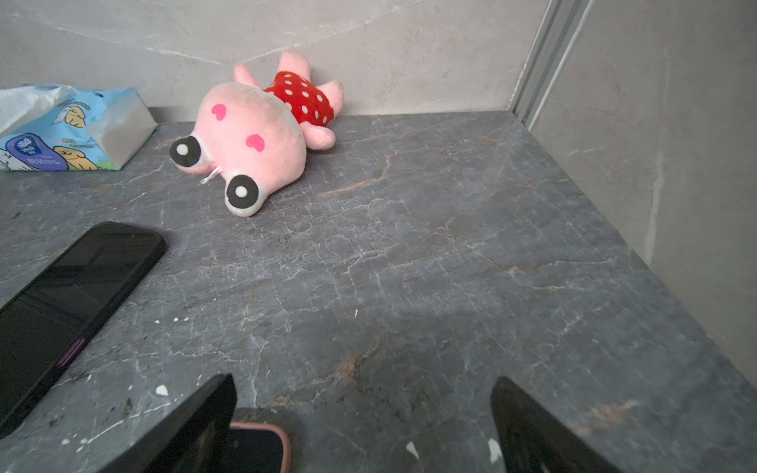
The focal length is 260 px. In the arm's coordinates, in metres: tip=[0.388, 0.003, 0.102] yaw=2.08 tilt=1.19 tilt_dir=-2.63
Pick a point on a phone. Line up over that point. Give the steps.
Phone: at (59, 311)
Going straight down, the gripper lands at: (359, 428)
Offset right in the picture ≈ -0.223 m
Offset up in the picture ≈ 0.068 m
Picture right, in the arm's axes = (cos(yaw), sin(yaw)) = (cos(2.08), sin(2.08)) = (-0.487, 0.873)
Picture up, in the arm's axes = (-sin(yaw), cos(yaw)) = (-0.873, -0.487)
Move = offset right * picture right + offset up * picture up = -0.223 * (-0.487, 0.873) + 0.068 * (-0.873, -0.487) = (0.049, -0.228) m
Goal = tip + move = (0.388, 0.003) + (0.049, -0.228) = (0.437, -0.225) m
Distance to move = sqrt(0.049^2 + (-0.228)^2) = 0.233 m
Already lined up (within 0.02 m)? 0.233 >= 0.02, so no
